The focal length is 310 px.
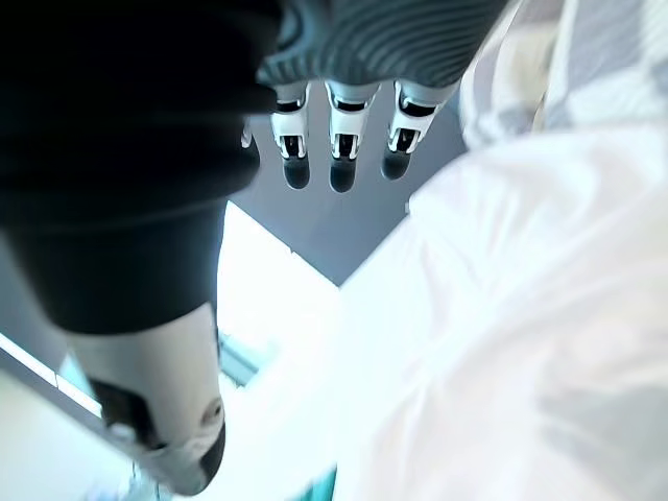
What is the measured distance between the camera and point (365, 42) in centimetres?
6.5

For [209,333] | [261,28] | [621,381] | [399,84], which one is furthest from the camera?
[621,381]

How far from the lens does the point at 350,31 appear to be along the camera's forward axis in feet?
0.20

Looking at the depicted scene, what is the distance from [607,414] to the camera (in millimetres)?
132

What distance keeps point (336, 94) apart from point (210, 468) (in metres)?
0.13

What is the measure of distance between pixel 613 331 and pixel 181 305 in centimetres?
19.3

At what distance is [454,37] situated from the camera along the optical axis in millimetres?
69

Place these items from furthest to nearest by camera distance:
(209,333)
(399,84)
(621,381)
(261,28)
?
(621,381) → (399,84) → (209,333) → (261,28)

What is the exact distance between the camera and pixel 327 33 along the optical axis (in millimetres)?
61

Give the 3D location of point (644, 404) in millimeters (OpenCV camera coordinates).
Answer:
(130, 58, 126)

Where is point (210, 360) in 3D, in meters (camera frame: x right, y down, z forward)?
(-0.026, 0.022, 0.072)

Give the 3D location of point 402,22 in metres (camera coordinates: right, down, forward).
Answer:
(0.015, -0.047, 0.062)

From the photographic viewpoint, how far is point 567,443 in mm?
136

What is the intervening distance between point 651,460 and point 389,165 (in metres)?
0.17

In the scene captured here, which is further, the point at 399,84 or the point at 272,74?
the point at 399,84

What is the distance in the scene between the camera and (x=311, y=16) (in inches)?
2.20

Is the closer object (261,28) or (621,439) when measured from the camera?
(261,28)

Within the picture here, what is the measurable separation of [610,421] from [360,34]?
173mm

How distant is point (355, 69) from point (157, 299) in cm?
6.6

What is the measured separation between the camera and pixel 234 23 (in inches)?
1.77

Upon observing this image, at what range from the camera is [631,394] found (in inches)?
5.11

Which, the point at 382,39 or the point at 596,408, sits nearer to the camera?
the point at 382,39
